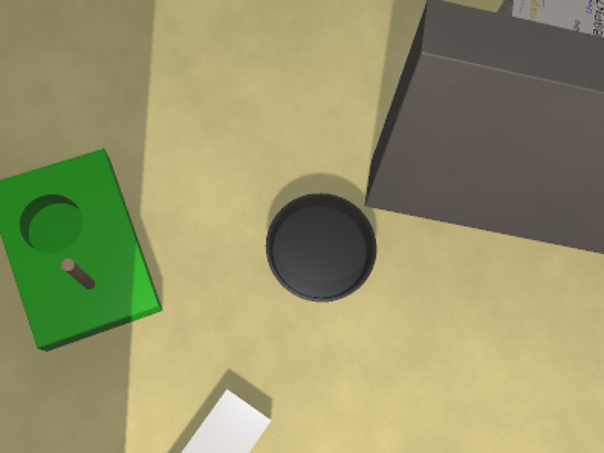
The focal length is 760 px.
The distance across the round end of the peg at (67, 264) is 0.006m.
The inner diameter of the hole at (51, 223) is 0.030m.
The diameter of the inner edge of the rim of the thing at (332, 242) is 0.055m.
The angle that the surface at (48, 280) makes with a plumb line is 90°.
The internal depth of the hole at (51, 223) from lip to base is 0.016m.
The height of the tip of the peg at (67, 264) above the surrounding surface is 0.045m.
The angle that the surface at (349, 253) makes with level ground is 0°.
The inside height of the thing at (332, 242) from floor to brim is 0.010m.
